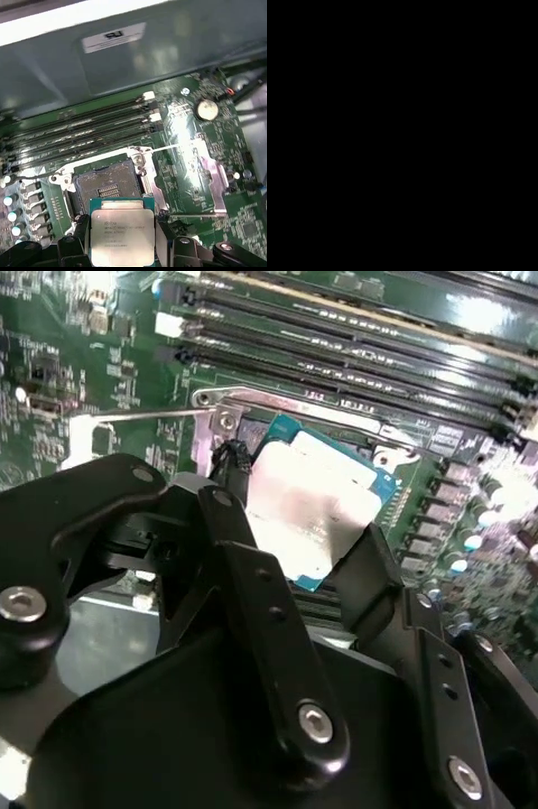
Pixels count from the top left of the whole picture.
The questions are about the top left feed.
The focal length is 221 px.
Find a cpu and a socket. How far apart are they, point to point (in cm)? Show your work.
Cpu: pixel (121, 236), depth ≈ 14.6 cm
Socket: pixel (107, 184), depth ≈ 21.1 cm
Gap in the image plane ≈ 2.3 cm
Depth gap = 21.1 − 14.6 = 6.5 cm
Total distance = √(gap in the image plane² + depth gap²) = √(2.3² + 6.5²) = 6.9 cm
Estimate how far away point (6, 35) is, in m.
0.066
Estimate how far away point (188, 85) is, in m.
0.219
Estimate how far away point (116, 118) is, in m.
0.211
